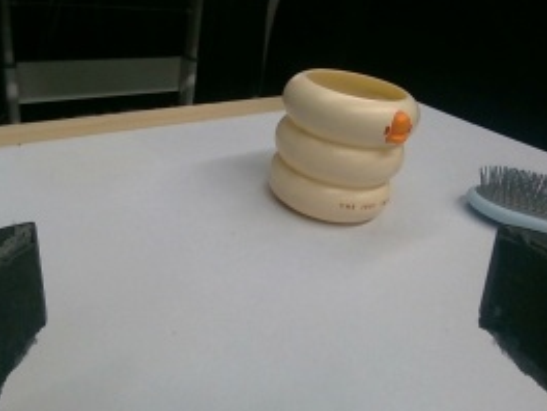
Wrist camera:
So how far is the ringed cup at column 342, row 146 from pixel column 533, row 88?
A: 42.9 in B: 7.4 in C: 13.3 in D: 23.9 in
A
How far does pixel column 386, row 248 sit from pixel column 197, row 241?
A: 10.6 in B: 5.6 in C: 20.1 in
B
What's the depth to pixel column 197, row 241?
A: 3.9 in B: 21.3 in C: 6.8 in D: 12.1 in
D
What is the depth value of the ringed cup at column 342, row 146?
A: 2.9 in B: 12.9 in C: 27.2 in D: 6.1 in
B
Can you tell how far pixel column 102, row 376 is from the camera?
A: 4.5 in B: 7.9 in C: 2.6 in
B
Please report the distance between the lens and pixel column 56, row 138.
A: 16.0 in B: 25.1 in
A
